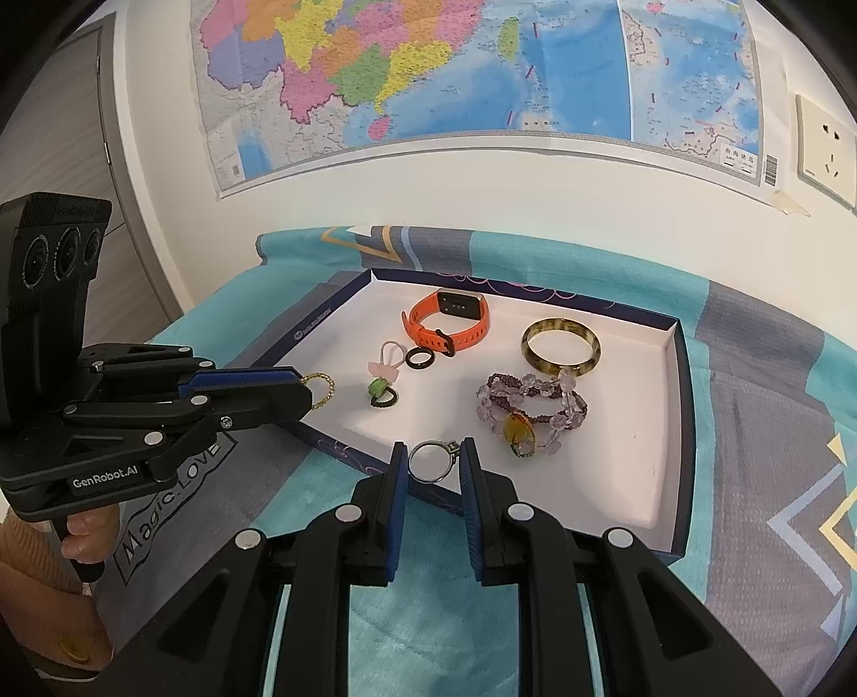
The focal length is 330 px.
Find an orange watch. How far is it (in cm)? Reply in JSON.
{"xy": [456, 303], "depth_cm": 27.6}
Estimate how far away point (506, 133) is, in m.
0.252
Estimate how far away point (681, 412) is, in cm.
15.9
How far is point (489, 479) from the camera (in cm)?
9.6
